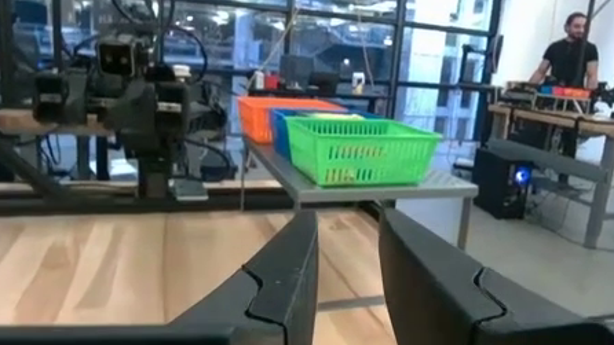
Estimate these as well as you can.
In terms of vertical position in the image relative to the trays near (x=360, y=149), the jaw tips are further down.
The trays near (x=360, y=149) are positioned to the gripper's right.
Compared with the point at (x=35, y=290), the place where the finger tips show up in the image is higher.
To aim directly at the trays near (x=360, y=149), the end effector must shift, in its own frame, down.
